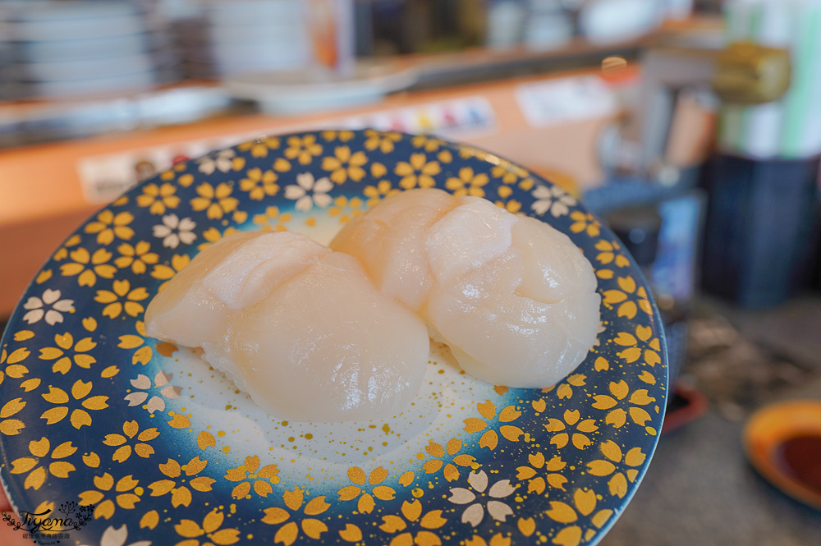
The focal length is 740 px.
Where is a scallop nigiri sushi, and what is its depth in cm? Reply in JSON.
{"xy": [295, 328], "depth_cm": 16.3}
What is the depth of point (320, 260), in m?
0.17
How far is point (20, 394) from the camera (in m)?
0.15
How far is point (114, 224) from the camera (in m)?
0.18
